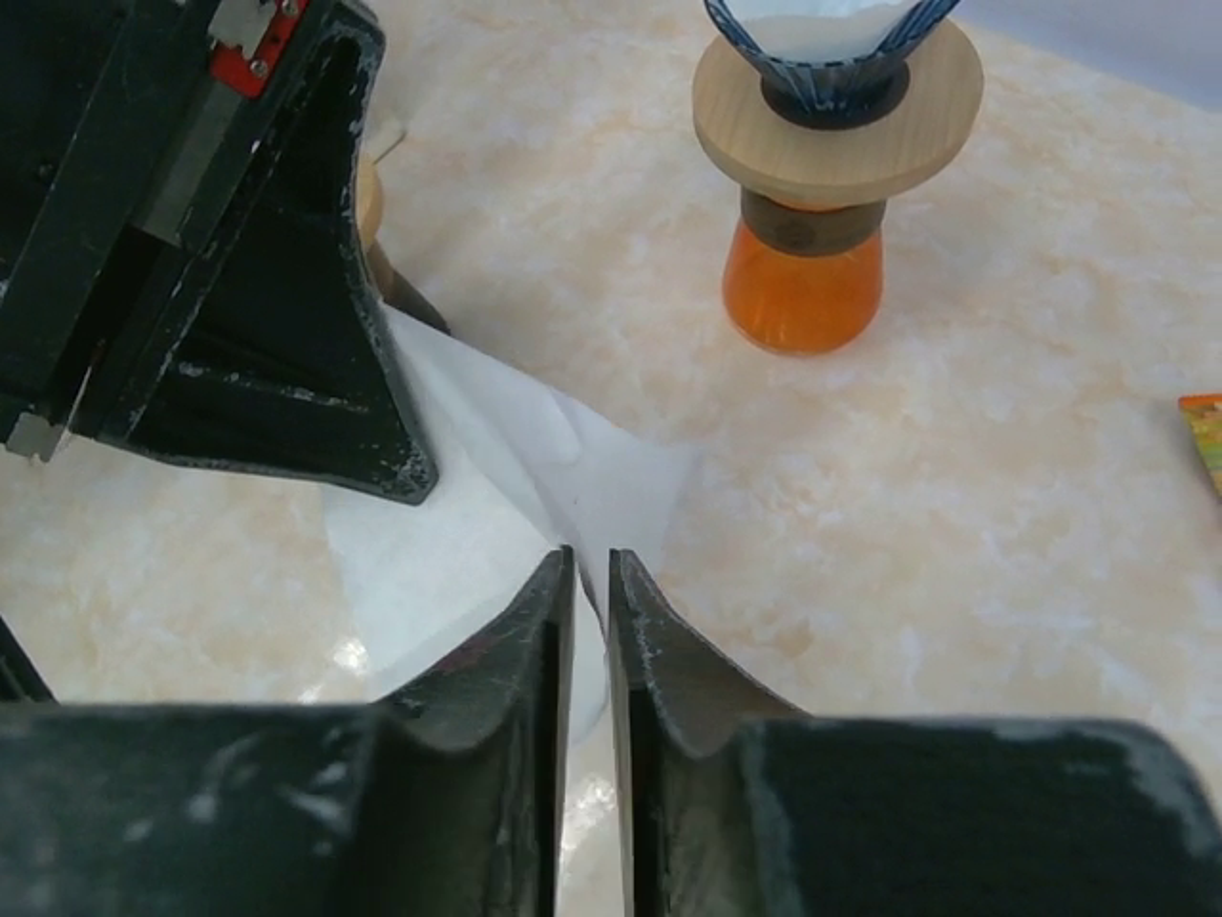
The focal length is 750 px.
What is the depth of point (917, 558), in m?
0.36
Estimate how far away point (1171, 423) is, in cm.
37.6
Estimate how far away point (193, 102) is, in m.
0.12
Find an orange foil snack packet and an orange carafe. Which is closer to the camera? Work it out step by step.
Orange foil snack packet: at (1203, 409), depth ≈ 35.0 cm
Orange carafe: at (804, 304), depth ≈ 39.1 cm
Compare the depths: 35.0 < 39.1
Closer: orange foil snack packet
